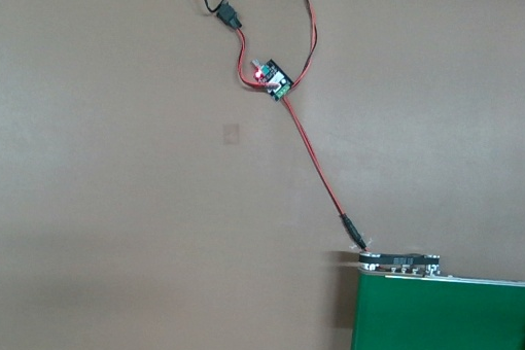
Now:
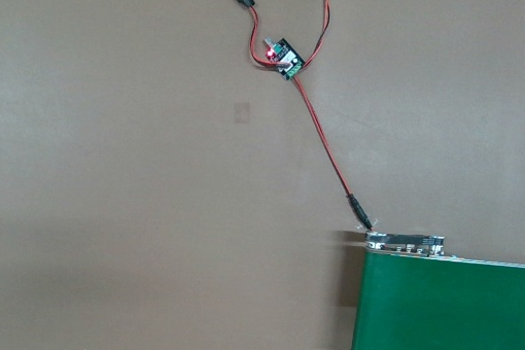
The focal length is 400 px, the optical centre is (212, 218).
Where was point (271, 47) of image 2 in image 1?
[259, 69]
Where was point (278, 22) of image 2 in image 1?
[265, 43]
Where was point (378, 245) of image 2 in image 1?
[372, 266]
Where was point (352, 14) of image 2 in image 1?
[339, 34]
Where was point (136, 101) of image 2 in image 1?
[124, 124]
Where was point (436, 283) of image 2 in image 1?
[433, 304]
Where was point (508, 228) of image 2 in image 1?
[504, 245]
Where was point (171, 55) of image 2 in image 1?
[159, 78]
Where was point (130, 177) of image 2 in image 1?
[119, 201]
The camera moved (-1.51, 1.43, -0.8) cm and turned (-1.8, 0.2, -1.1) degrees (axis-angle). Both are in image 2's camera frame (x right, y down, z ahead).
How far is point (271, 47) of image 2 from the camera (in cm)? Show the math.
Match in image 1: (259, 69)
Lens distortion: small
With the camera's turn undone = (259, 69) rotated by (1.8, -0.2, 1.1) degrees = (261, 56)
Parallax in x = 261 − 271 = -10 px
Pixels from centre = 261 − 212 = 49 px
Depth = (focal length × move right − pixels from centre × move ahead) ÷ parallax = (400 × (-1.51) − 49 × (-0.8)) ÷ (-10) = (-604 − (-39.2)) ÷ (-10) = -564.8 ÷ (-10) = 56.5 cm
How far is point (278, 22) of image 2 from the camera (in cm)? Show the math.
Match in image 1: (265, 43)
Lens distortion: small
With the camera's turn undone = (265, 43) rotated by (1.8, -0.2, 1.1) degrees = (268, 29)
Parallax in x = 268 − 278 = -10 px
Pixels from centre = 268 − 212 = 56 px
Depth = (focal length × move right − pixels from centre × move ahead) ÷ parallax = (400 × (-1.51) − 56 × (-0.8)) ÷ (-10) = (-604 − (-44.8)) ÷ (-10) = -559.2 ÷ (-10) = 55.9 cm
